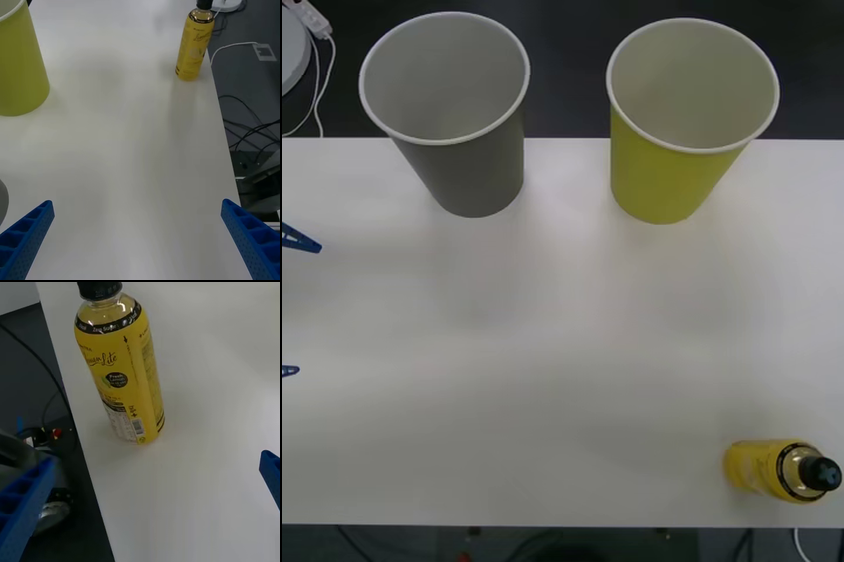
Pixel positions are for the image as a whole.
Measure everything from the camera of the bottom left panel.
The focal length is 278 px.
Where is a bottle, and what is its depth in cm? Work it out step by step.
Position in the image: (120, 359)
Opposite edges: (85, 362), (150, 335)
Size in pixels = √((150 − 85)² + (362 − 335)²) = 70 px
Physical size ≈ 6.0 cm
Distance = focal length × physical size ÷ size in pixels = 278 × 6.0 ÷ 70 = 23.8 cm
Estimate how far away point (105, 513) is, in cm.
27.2
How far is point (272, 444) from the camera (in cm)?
30.6
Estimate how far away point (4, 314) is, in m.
1.929
